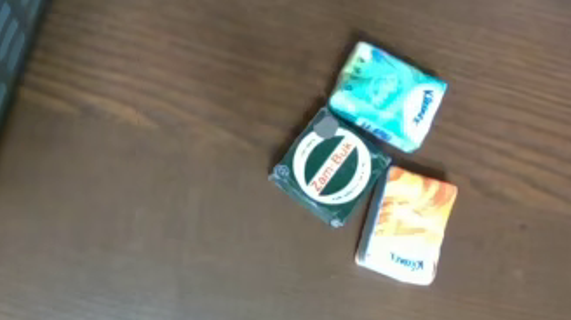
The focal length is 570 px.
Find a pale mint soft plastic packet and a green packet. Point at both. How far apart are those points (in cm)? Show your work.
Pale mint soft plastic packet: at (389, 96), depth ~ 40.1 cm
Green packet: at (329, 169), depth ~ 40.1 cm
Difference across the image ~ 6.7 cm
Depth difference = 40.1 - 40.1 = 0.0 cm
Straight-line distance = sqrt(difference across the image**2 + depth difference**2) = sqrt(6.7**2 + 0.0**2) = 6.7 cm
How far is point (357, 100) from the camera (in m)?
0.402
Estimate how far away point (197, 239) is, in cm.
41.5
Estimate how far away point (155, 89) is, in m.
0.422
